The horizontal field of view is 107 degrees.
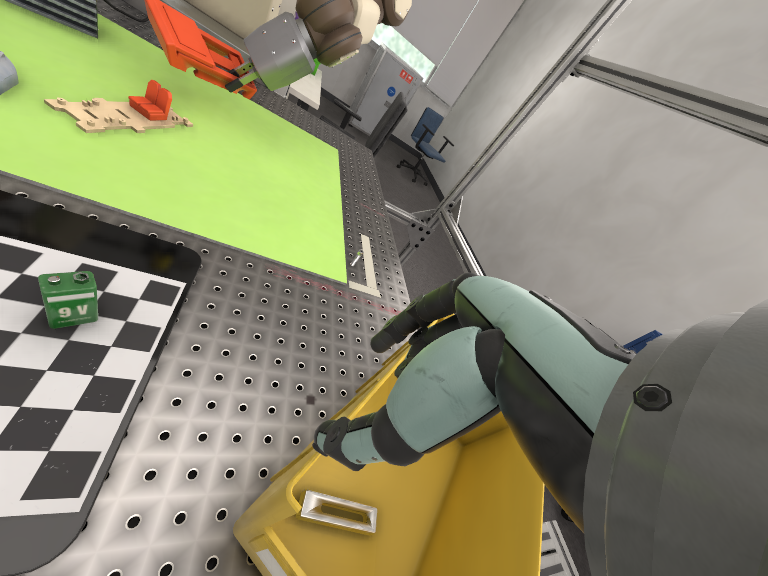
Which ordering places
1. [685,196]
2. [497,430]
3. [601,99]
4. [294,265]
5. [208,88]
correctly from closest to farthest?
[497,430] → [294,265] → [208,88] → [685,196] → [601,99]

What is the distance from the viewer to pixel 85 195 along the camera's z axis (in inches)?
11.67

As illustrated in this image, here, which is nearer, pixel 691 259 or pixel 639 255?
pixel 691 259

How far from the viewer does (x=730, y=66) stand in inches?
74.11

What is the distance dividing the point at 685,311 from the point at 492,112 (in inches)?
131.56

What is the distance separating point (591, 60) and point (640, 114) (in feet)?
8.003

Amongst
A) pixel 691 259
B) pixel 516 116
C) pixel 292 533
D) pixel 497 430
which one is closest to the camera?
pixel 292 533

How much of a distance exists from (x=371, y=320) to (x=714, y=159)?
2684 millimetres

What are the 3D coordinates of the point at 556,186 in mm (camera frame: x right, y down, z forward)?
(1646, -968, 2715)

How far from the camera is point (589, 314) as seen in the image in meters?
2.157

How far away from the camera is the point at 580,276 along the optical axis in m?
2.292

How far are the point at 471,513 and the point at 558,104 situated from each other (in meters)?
3.869

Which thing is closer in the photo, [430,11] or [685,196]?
[685,196]

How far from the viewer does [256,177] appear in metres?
0.486

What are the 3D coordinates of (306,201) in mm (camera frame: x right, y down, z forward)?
(-143, -160, 526)

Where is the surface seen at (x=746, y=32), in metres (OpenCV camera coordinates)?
(2.375, -1.674, 1.864)

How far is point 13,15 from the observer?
410 mm

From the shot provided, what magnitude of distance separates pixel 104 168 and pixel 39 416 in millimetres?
285

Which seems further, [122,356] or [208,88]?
[208,88]

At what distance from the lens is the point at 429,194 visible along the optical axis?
426.8 cm

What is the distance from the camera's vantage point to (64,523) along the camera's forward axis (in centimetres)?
16.3

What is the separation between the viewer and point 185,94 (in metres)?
0.530

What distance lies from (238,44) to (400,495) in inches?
40.89
